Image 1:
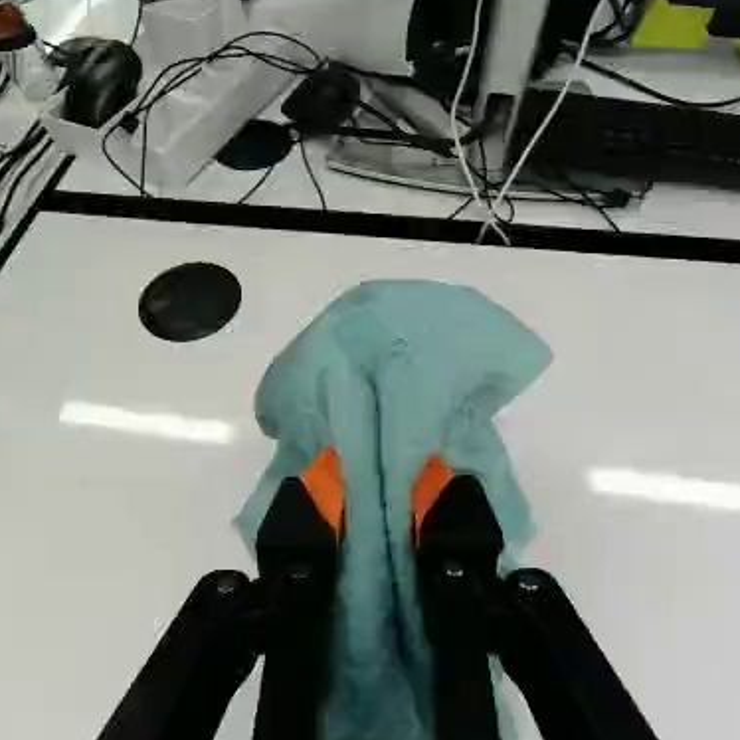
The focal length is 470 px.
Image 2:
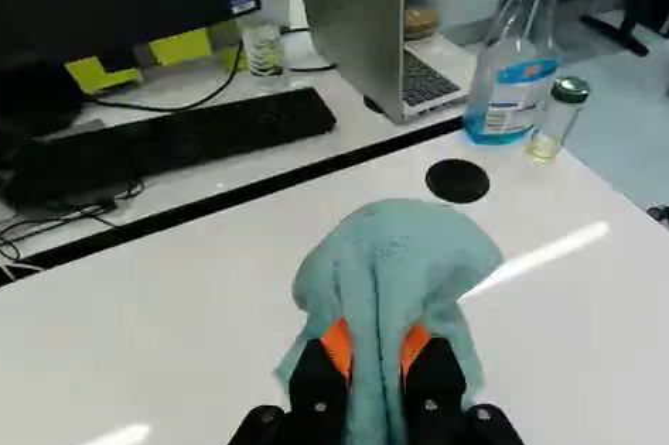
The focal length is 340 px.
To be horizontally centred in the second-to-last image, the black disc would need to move right.
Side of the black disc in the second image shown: right.
